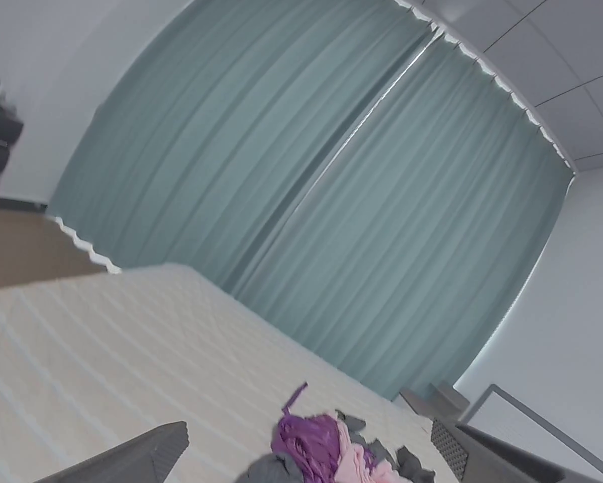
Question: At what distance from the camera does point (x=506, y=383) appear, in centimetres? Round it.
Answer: The distance between the lens and point (x=506, y=383) is 123 centimetres.

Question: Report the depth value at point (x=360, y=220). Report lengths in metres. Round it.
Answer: From where the picture was taken, point (x=360, y=220) is about 1.61 metres away.

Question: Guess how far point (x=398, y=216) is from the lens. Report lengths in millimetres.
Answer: The estimated depth of point (x=398, y=216) from the camera is 1622 millimetres.

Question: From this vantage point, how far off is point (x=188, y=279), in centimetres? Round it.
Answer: In camera coordinates, point (x=188, y=279) has a depth of 113 centimetres.

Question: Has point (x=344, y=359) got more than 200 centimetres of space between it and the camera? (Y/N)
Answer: N

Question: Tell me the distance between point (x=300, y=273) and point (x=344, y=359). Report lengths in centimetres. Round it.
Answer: Measured point to point, point (x=300, y=273) and point (x=344, y=359) are 65 centimetres apart.

